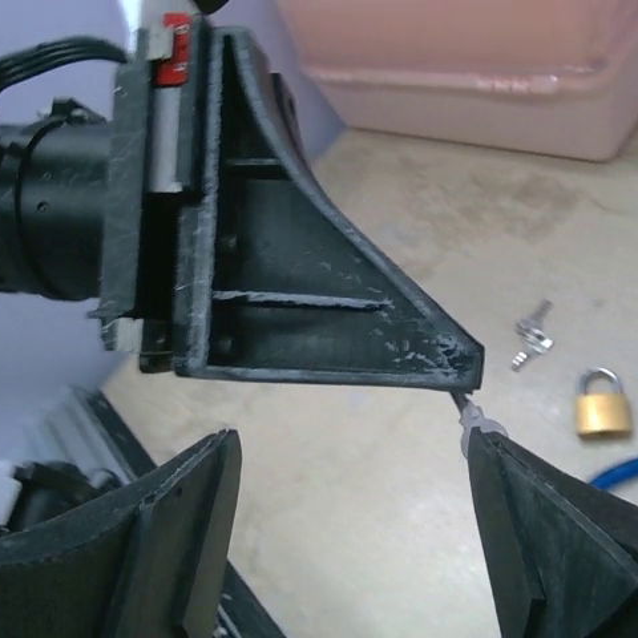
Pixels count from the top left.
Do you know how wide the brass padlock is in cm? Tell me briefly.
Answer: roughly 3.6 centimetres
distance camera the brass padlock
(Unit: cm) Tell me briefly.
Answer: It's about 41.7 centimetres away.
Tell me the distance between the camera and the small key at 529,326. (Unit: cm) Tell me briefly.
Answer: Estimated at 50.7 centimetres.
